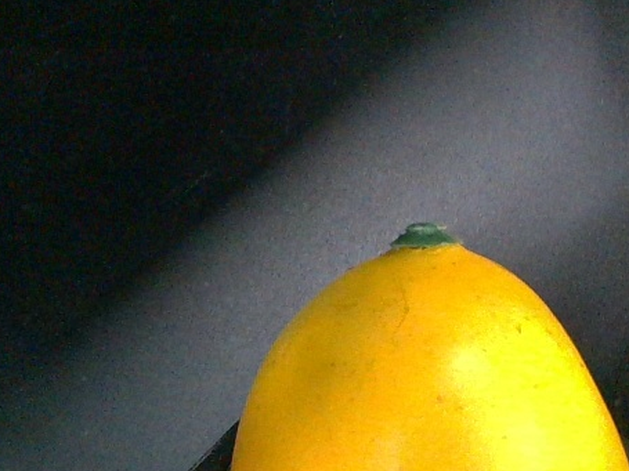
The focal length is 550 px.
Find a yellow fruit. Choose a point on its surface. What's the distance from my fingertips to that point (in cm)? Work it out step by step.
Where the fingertips would meet: pixel (423, 436), depth ≈ 10.0 cm
Yellow fruit: pixel (436, 417), depth ≈ 6.4 cm
Forward = object depth - fingertip depth = 6.4 - 10.0 = -3.6 cm
Right of the fingertips ≈ -0.1 cm
Down from the fingertips ≈ -1.0 cm
Total distance = sqrt(forward^2 + right^2 + down^2) = sqrt((-3.6)^2 + (-0.1)^2 + (-1.0)^2) = 3.7 cm
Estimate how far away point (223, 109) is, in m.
0.125
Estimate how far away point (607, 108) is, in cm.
12.5
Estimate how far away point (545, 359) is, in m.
0.071
